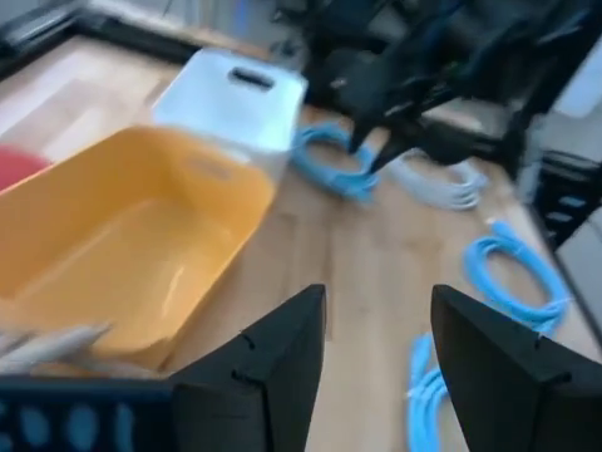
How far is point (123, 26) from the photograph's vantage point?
0.664 metres

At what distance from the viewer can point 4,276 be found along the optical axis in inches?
11.22

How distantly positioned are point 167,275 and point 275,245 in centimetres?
11.0

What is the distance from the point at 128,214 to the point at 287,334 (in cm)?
35.0

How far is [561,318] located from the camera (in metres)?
0.441

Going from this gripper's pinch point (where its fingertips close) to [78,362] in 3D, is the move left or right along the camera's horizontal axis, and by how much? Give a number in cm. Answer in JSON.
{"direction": "left", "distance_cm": 12.9}

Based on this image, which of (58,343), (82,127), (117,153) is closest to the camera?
(58,343)

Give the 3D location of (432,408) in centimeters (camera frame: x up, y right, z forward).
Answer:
(-14.3, 10.3, 30.9)

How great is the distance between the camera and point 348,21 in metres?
0.561

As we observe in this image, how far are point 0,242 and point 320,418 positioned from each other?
0.248 m

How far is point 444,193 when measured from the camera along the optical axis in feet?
1.877

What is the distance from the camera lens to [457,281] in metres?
0.449

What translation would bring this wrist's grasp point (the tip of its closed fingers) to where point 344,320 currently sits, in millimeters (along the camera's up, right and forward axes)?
(-67, 21, 263)

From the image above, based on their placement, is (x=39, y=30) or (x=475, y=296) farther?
(x=39, y=30)

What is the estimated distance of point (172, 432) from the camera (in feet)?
0.122

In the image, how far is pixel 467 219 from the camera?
54.8cm

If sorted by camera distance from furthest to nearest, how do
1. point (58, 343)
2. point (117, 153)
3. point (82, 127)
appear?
point (82, 127) → point (117, 153) → point (58, 343)

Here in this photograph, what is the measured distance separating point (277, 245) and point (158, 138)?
149 mm

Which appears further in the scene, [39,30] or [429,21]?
[39,30]

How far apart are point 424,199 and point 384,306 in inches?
8.55

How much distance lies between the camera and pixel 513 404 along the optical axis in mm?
61

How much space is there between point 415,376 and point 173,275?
223 millimetres

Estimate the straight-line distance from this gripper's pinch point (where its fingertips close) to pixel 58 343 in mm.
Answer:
163

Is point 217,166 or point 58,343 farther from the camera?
point 217,166

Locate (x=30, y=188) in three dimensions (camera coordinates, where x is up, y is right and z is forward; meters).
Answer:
(0.025, -0.183, 0.291)

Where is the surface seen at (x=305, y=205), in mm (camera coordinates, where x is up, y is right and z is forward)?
(24, 6, 476)

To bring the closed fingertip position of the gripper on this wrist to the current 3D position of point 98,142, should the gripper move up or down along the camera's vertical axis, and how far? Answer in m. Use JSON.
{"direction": "up", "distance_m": 0.086}
